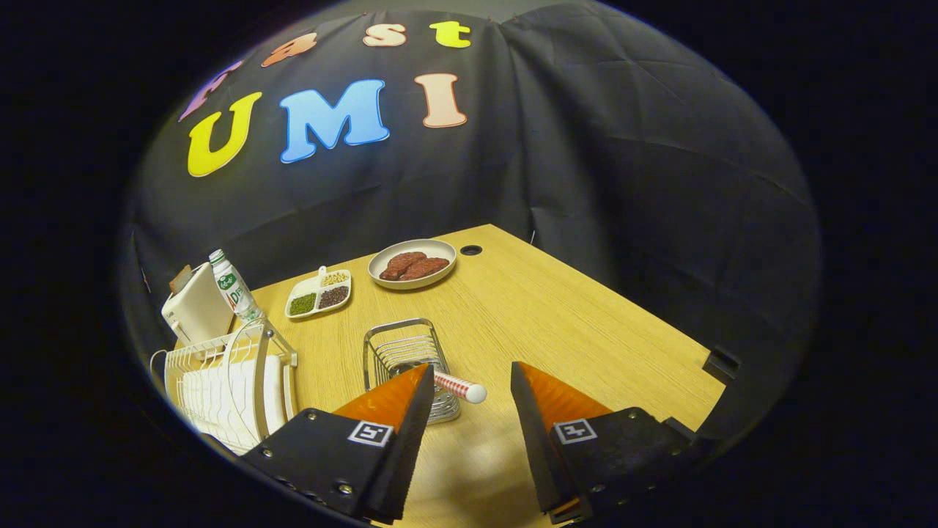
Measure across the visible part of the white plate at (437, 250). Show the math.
Real size ≈ 20.2 cm
Edge pixels: (369, 273), (456, 255)
Size in the image = √((456 − 369)² + (273 − 255)²) = 89 px
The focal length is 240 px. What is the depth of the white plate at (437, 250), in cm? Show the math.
Distance from the camera = focal length × real size ÷ size in the image = 240 × 20.2 ÷ 89 = 54.5 cm
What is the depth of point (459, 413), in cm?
20.8
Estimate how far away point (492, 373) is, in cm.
25.8
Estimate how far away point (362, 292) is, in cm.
45.7
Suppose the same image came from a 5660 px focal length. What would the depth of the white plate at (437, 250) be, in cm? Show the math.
Distance from the camera = focal length × real size ÷ size in the image = 5660 × 20.2 ÷ 89 = 1284.6 cm
